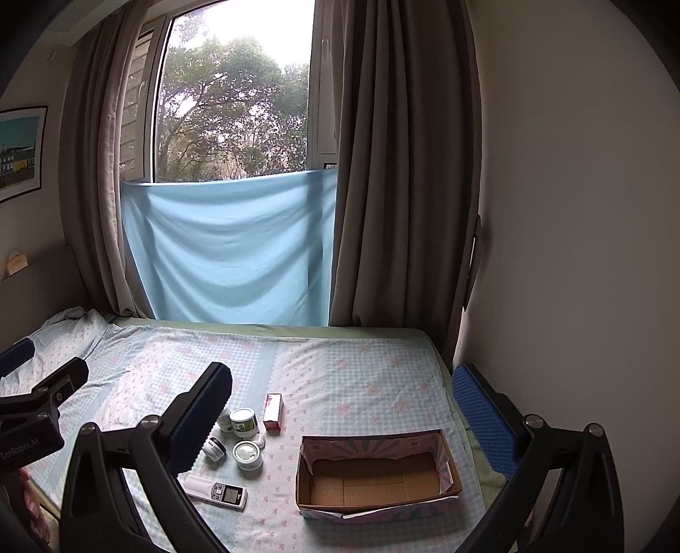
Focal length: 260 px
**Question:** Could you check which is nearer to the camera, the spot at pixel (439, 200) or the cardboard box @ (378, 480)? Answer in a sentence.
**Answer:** Of the spot at pixel (439, 200) and the cardboard box @ (378, 480), the shallower in depth is the cardboard box @ (378, 480).

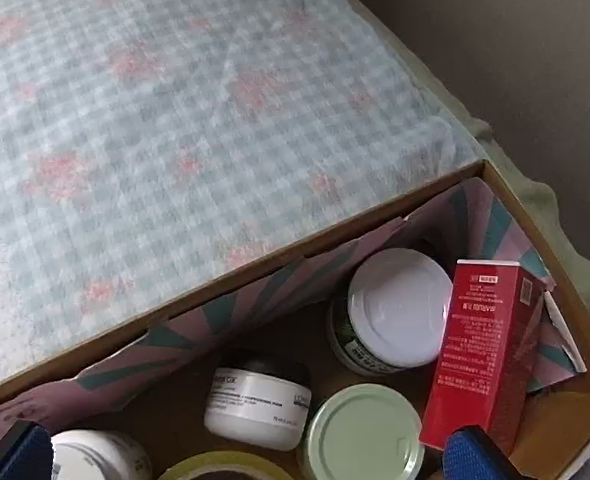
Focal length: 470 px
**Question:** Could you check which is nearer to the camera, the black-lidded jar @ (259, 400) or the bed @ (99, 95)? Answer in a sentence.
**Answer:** Of the black-lidded jar @ (259, 400) and the bed @ (99, 95), the shallower in depth is the black-lidded jar.

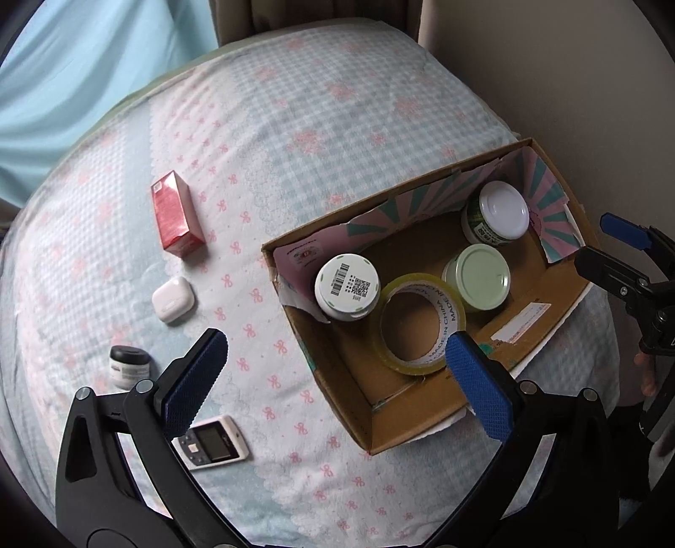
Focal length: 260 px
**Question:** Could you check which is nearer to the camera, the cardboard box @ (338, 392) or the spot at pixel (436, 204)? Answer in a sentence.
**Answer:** Of the cardboard box @ (338, 392) and the spot at pixel (436, 204), the shallower in depth is the cardboard box @ (338, 392).

